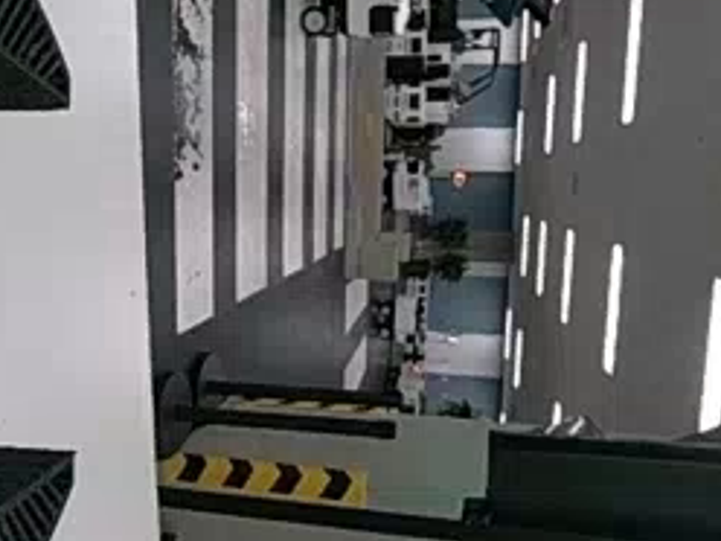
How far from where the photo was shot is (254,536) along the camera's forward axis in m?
2.365

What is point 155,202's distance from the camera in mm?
2240

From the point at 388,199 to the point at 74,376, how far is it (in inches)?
347.51

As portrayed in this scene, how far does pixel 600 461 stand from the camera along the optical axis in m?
1.535

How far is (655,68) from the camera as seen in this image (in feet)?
17.804

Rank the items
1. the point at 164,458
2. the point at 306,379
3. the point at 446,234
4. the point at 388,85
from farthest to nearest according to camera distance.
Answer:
the point at 446,234, the point at 388,85, the point at 306,379, the point at 164,458

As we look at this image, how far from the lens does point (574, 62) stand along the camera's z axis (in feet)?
28.667

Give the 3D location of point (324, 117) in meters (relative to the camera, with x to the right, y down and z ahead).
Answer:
(-0.311, -1.253, 5.194)

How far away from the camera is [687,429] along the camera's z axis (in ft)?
14.285

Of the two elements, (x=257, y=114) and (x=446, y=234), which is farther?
(x=446, y=234)

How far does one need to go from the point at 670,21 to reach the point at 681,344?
2.529 m

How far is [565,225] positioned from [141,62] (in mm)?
7632

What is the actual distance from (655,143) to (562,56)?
4.653 m

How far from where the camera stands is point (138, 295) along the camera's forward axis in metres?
0.596

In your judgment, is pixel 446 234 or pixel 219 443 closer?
pixel 219 443

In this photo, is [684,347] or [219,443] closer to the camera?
[219,443]

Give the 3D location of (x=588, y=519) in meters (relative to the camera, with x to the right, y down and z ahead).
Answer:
(0.519, 0.572, 1.486)

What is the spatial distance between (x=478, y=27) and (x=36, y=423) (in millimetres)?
11966

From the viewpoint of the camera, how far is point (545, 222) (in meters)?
10.498

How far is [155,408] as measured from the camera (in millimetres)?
2295

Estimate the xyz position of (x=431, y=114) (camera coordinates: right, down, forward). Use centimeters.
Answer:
(104.5, -234.4, 967.0)

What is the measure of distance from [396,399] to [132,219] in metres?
2.239

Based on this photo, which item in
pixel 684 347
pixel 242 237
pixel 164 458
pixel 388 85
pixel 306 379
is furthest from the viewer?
pixel 388 85
